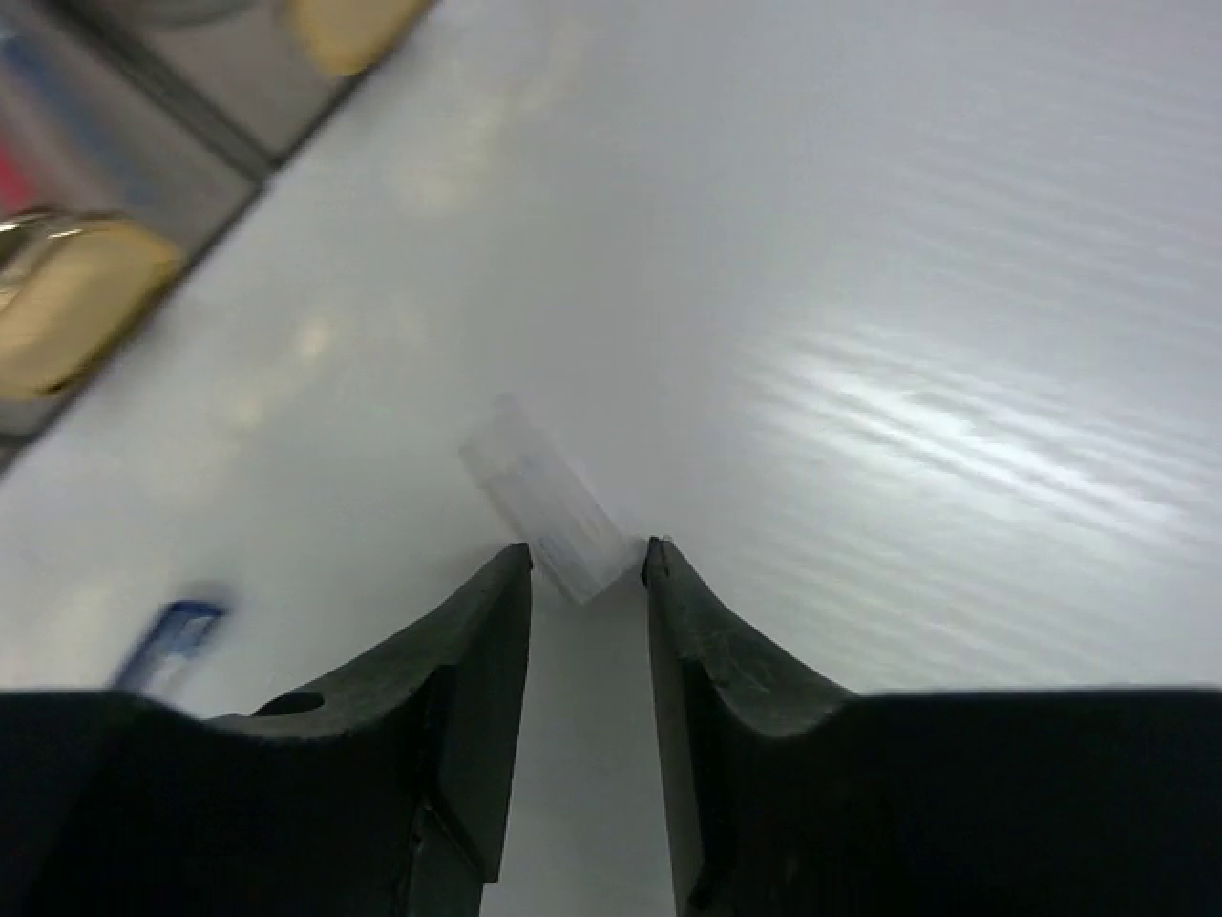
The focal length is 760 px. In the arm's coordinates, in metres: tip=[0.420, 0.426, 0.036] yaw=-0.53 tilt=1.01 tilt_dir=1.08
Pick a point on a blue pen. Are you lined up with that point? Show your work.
Blue pen: pixel (73, 123)
Going straight down, the gripper lands at: (590, 561)
Offset right in the picture ≈ -0.078 m
Offset up in the picture ≈ 0.070 m
Picture right, in the arm's axes = (cos(yaw), sin(yaw)) = (cos(-0.53), sin(-0.53)) = (0.863, -0.506)
Picture up, in the arm's axes = (-sin(yaw), cos(yaw)) = (0.506, 0.863)
Move = offset right × picture right + offset up × picture up = -0.078 × (0.863, -0.506) + 0.070 × (0.506, 0.863) = (-0.032, 0.100) m
New position = tip + move = (0.420, 0.426) + (-0.032, 0.100) = (0.388, 0.526) m
Length of the move = √((-0.032)² + 0.100²) = 0.105 m
Lined up (within 0.02 m)? 0.105 ≥ 0.02, so no
